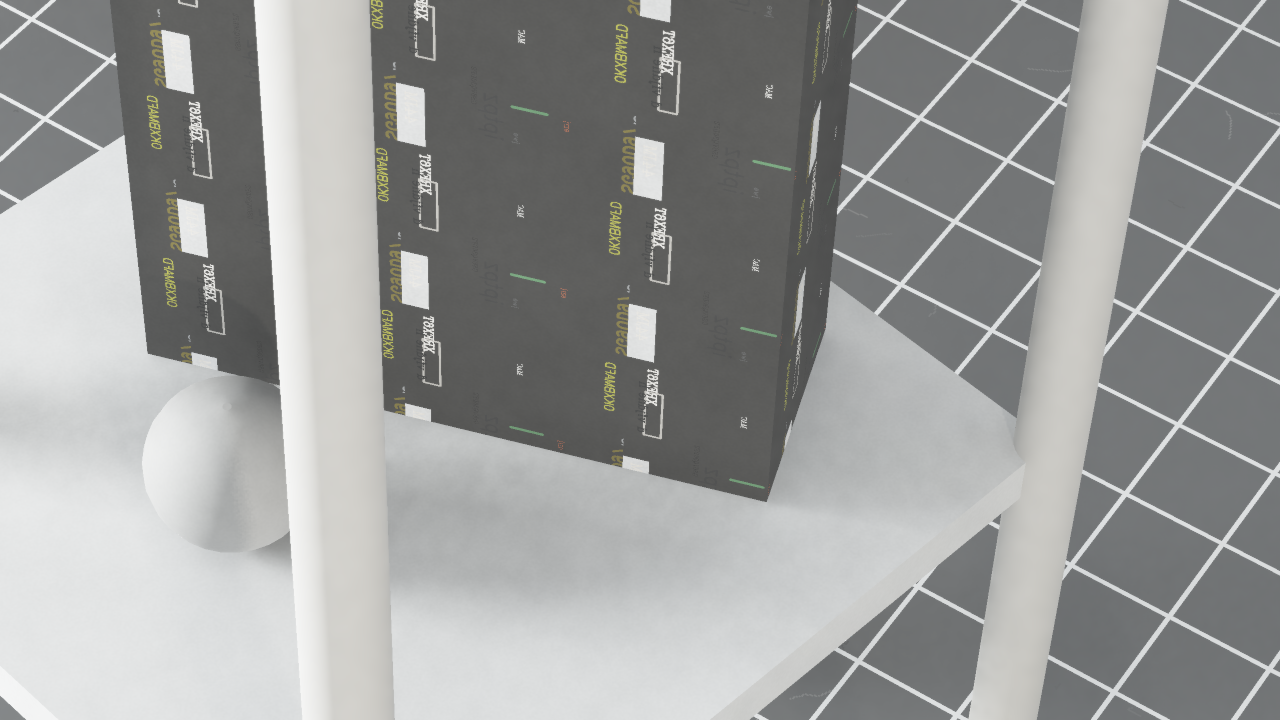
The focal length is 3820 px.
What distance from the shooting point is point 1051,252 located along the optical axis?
90.1 centimetres

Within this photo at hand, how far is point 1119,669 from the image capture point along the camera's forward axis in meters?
1.329

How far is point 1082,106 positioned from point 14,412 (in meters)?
0.283

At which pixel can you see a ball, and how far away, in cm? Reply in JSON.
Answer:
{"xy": [220, 464], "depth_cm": 90.0}

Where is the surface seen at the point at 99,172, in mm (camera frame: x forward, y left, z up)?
(1013, 143, 50)

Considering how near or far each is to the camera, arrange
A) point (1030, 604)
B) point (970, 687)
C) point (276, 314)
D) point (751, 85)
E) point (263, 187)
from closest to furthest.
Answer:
point (276, 314) → point (751, 85) → point (263, 187) → point (1030, 604) → point (970, 687)

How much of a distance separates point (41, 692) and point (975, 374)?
0.582 meters

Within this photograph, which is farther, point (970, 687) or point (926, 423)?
point (970, 687)

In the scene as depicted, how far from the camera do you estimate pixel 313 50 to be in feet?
2.010

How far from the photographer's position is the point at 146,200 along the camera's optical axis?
3.039 ft

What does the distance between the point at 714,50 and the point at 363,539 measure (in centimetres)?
17.3

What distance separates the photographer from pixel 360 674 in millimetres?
742

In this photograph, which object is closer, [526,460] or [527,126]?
[527,126]

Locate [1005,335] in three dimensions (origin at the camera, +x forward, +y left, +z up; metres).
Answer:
(1.428, -0.137, 0.009)

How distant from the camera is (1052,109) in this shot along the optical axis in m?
1.506

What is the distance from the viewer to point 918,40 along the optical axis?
1.530 metres

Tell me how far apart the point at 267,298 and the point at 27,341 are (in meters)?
0.073

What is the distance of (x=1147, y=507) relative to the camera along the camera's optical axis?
4.516 feet
